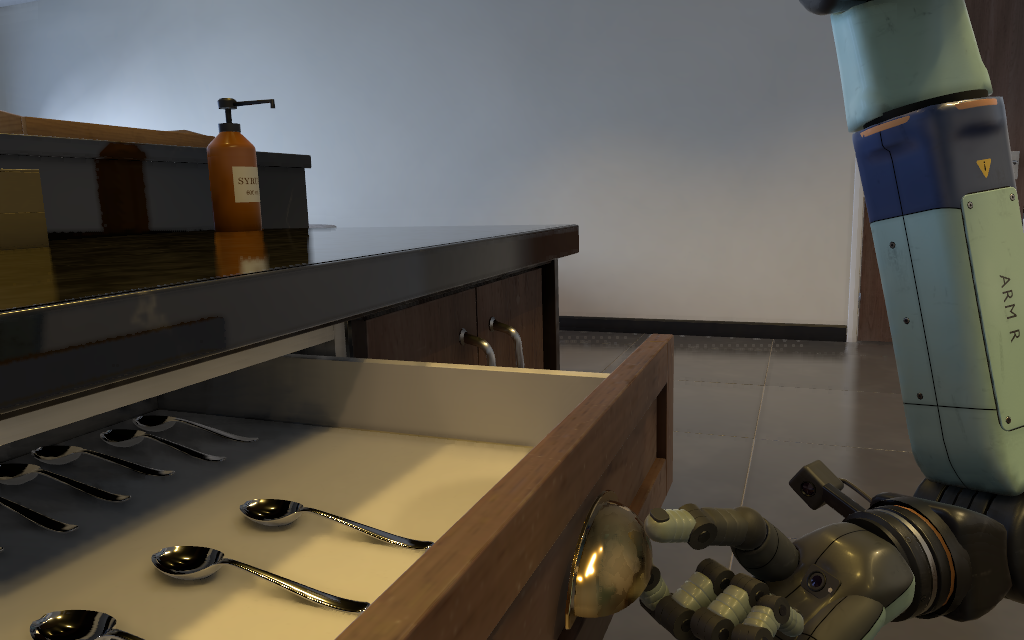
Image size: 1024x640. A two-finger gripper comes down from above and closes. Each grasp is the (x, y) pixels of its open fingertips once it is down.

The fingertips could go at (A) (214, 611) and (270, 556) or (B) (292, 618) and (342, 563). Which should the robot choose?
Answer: A

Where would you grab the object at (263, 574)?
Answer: [[239, 599], [273, 570]]

